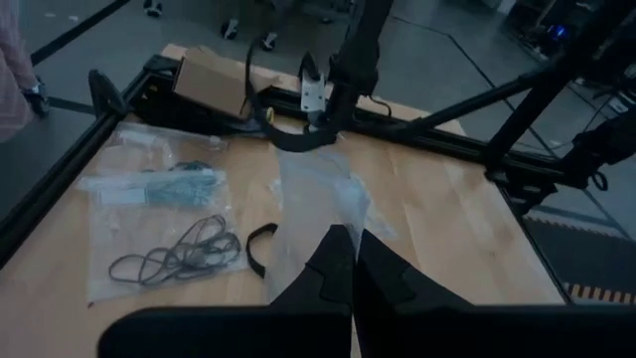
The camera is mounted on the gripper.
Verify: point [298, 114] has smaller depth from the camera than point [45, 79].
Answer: Yes
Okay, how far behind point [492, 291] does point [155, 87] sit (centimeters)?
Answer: 11.0 centimetres, approximately.
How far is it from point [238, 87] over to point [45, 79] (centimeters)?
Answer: roughly 174.3 centimetres
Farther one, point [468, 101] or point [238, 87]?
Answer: Point [468, 101] is deeper.
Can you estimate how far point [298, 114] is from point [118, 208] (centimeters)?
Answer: Roughly 36.7 centimetres in a straight line.
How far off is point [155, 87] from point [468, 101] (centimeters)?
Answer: Estimated: 59.3 centimetres.
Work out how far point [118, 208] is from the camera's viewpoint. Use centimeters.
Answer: Depth: 38.2 centimetres.
